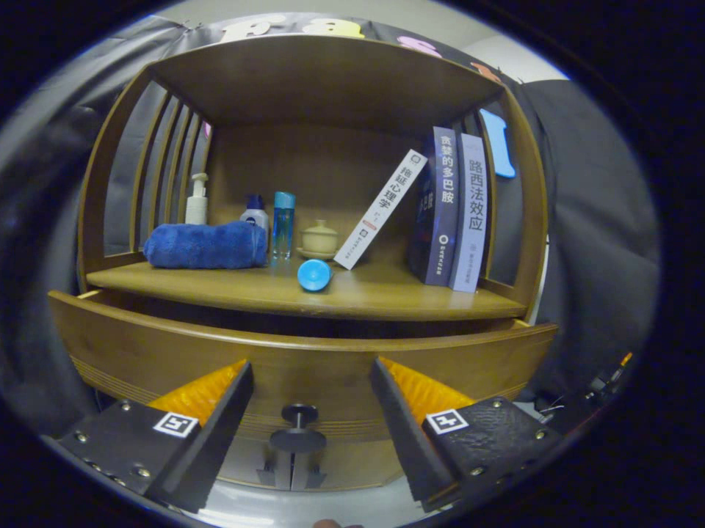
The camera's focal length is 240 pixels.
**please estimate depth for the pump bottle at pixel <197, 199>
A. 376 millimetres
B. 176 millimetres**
A

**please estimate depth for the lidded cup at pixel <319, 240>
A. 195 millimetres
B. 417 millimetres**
B

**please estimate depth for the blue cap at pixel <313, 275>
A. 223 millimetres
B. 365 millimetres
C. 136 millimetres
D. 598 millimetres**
A

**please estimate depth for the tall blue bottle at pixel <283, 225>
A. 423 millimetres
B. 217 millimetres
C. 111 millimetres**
A

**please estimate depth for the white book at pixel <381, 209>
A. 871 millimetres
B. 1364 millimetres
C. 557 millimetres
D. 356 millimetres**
D

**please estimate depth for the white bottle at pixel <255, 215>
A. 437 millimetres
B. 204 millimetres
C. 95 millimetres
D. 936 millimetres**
A

